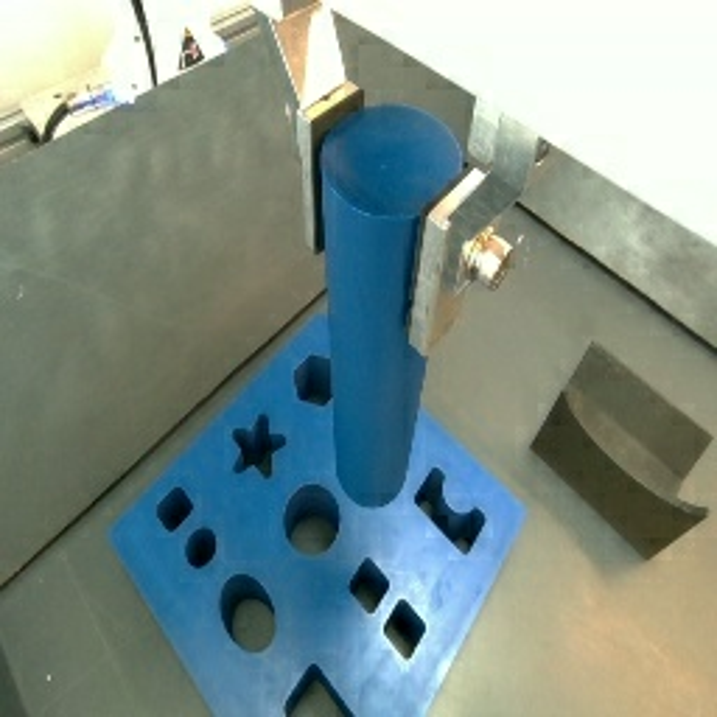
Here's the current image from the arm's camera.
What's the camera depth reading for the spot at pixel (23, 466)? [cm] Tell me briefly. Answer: The depth is 35.1 cm.
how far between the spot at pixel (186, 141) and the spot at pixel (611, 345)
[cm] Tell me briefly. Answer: About 48.6 cm apart.
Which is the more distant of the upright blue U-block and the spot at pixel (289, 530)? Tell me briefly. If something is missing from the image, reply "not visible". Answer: not visible
